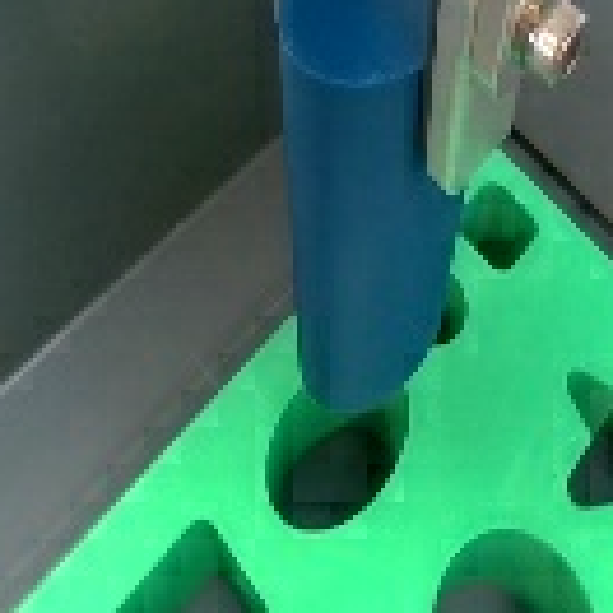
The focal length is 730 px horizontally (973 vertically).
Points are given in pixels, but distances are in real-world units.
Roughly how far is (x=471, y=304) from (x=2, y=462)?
189mm

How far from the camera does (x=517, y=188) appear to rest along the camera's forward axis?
0.290 m

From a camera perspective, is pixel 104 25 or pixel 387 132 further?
pixel 104 25

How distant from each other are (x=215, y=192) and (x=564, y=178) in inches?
6.80

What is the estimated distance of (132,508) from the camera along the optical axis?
9.47 inches

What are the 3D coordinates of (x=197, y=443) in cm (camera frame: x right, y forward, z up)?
(-3.6, 24.9, -3.4)

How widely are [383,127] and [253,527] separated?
139 mm

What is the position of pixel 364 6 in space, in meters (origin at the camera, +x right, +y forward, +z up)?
(0.010, 0.125, 0.040)

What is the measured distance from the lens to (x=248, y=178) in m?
0.351

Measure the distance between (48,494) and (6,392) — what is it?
0.129 feet

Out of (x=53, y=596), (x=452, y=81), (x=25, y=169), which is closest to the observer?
(x=452, y=81)

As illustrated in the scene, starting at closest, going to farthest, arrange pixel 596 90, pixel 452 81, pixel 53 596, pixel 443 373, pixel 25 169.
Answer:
pixel 452 81 → pixel 53 596 → pixel 443 373 → pixel 25 169 → pixel 596 90

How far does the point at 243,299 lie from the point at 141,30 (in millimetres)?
97

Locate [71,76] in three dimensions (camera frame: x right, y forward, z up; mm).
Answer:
(-89, 276, 66)

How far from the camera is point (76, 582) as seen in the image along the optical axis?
0.761 feet

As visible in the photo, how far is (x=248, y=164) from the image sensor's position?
0.354m

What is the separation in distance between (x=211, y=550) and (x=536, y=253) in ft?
0.482

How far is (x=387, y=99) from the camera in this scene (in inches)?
4.78

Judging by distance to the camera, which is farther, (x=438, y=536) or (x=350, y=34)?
(x=438, y=536)

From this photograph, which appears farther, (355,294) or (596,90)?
(596,90)

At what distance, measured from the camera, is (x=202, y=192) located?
1.124 ft

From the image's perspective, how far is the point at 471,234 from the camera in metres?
0.309

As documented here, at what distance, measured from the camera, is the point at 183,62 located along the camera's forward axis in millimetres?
307
